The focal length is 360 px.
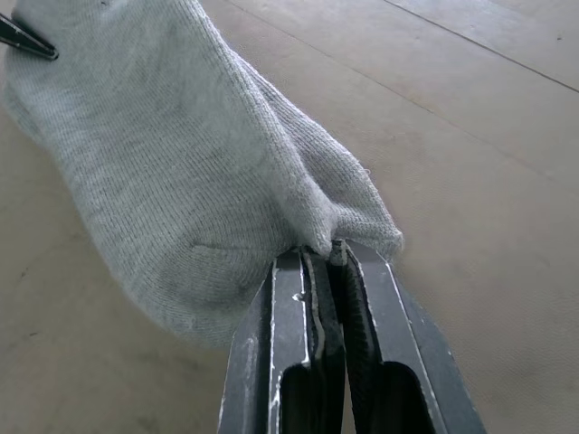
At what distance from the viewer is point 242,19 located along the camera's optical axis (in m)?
0.153

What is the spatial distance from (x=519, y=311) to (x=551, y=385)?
0.019m

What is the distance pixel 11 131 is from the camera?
151 millimetres

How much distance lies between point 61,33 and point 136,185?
0.087 meters

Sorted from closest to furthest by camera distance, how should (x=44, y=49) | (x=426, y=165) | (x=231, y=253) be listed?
(x=231, y=253)
(x=426, y=165)
(x=44, y=49)

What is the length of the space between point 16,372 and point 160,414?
5.0 cm

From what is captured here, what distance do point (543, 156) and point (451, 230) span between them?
41 mm

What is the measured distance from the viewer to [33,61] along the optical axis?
0.146 metres

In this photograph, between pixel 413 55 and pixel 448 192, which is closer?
pixel 448 192

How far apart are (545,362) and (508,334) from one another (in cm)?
1.0

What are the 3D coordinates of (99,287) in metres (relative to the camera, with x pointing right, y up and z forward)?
(-0.062, -0.023, 0.113)

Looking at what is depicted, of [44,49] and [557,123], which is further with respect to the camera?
[44,49]

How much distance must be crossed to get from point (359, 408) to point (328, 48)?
129mm

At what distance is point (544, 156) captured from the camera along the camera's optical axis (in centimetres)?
11.5

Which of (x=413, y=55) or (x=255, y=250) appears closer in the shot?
(x=255, y=250)

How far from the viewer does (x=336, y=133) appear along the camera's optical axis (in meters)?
0.126

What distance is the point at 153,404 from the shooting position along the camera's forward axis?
100mm

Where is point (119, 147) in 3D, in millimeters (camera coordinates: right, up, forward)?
(-59, 24, 120)

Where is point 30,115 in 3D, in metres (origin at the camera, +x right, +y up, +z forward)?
(-0.103, 0.040, 0.137)

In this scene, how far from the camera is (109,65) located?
0.132 m

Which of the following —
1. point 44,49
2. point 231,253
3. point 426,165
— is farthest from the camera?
point 44,49

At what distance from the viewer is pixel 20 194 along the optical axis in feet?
0.443

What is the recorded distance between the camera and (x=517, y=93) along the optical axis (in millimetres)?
125
